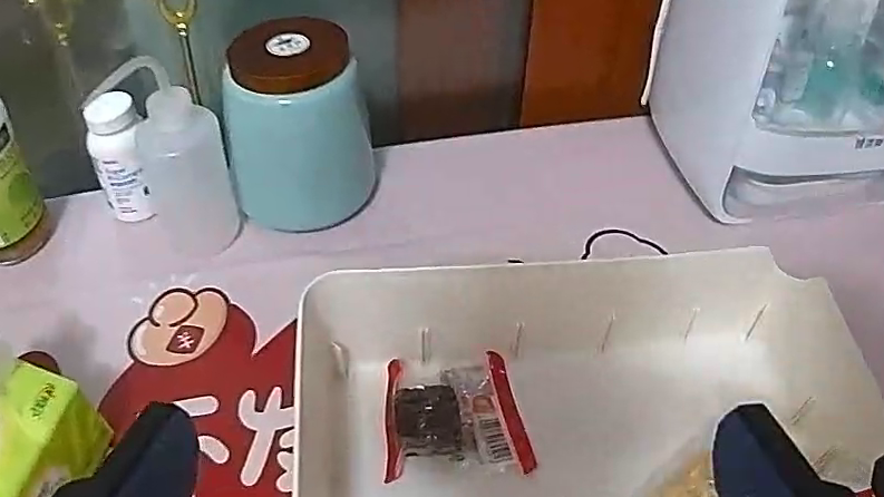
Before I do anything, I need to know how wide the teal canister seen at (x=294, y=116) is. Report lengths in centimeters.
10.2 cm
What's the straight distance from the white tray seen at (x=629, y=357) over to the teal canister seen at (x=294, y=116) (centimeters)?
27.8 cm
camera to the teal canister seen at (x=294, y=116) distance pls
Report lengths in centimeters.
45.1 cm
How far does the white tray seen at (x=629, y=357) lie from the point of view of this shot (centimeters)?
44.8 cm
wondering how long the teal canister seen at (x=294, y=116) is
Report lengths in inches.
6.3 in
